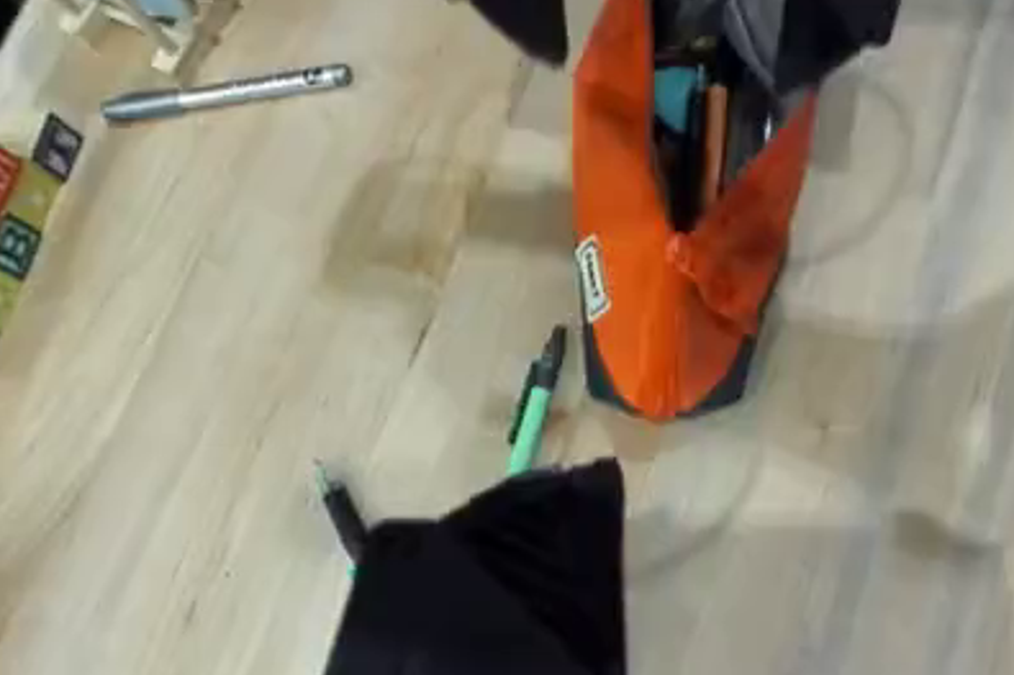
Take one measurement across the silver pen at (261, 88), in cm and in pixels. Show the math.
Real size ≈ 14.5 cm
Edges: (101, 112), (352, 75)
Size in pixels = √((352 − 101)² + (112 − 75)²) = 254 px
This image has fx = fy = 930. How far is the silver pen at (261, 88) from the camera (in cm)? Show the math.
Depth = focal length × real size ÷ size in pixels = 930 × 14.5 ÷ 254 = 53.1 cm
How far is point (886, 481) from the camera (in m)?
0.448
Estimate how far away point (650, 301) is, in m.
0.393
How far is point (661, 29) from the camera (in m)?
0.490
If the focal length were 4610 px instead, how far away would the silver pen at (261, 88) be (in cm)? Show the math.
Depth = focal length × real size ÷ size in pixels = 4610 × 14.5 ÷ 254 = 263.2 cm
